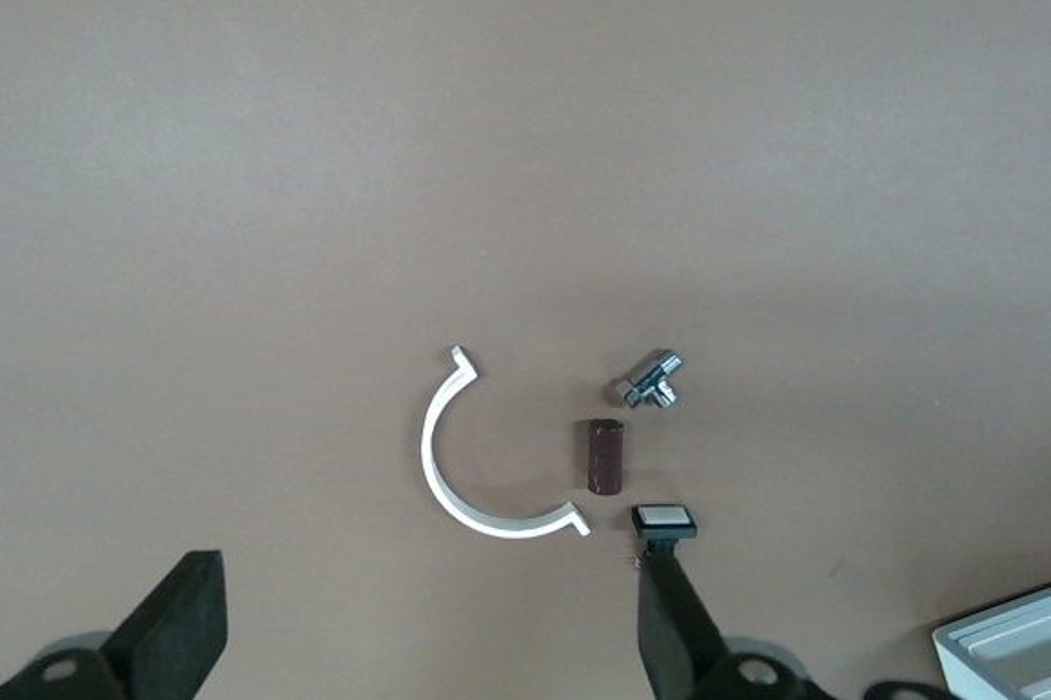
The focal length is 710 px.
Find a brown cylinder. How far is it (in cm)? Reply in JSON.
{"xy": [605, 434], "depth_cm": 59.9}
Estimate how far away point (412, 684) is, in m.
0.659
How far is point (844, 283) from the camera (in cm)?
60.7
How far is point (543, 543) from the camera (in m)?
0.639
